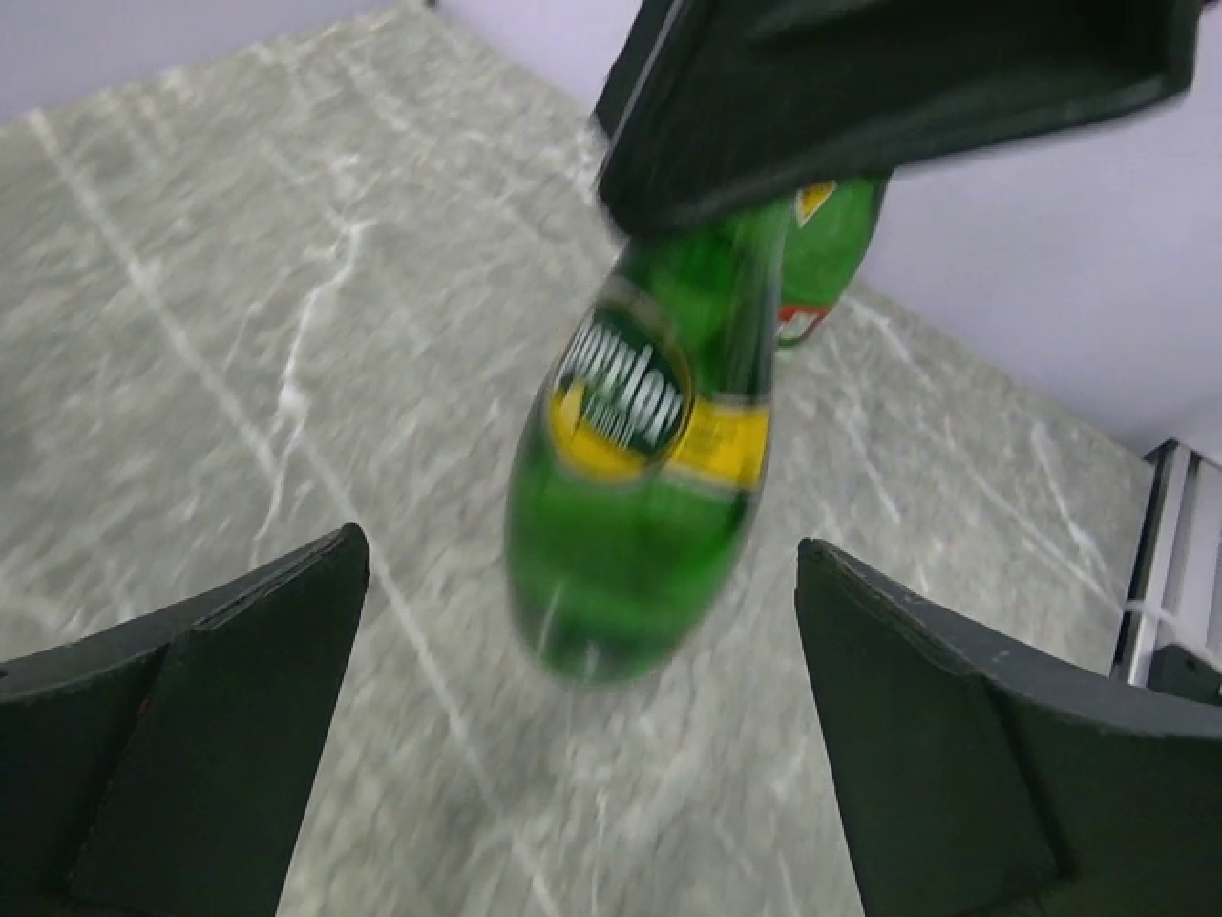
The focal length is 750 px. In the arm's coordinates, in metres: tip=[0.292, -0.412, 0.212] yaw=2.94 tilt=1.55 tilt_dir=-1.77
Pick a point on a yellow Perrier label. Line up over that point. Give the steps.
Yellow Perrier label: at (631, 419)
Spot straight below the gripper: (477, 799)
Error right in the image ≈ 0.008 m
Error up in the image ≈ 0.026 m
Image right, in the arm's axes = (cos(yaw), sin(yaw)) = (cos(2.94), sin(2.94)) = (-0.980, 0.200)
Image up, in the arm's axes = (-sin(yaw), cos(yaw)) = (-0.200, -0.980)
Move = error right × image right + error up × image up = 0.008 × (-0.980, 0.200) + 0.026 × (-0.200, -0.980) = (-0.013, -0.024) m
Goal = tip + move = (0.292, -0.412) + (-0.013, -0.024) = (0.279, -0.436) m
Distance to move = √((-0.013)² + (-0.024)²) = 0.027 m
Lined up already (within 0.02 m)? 0.027 ≥ 0.02, so no
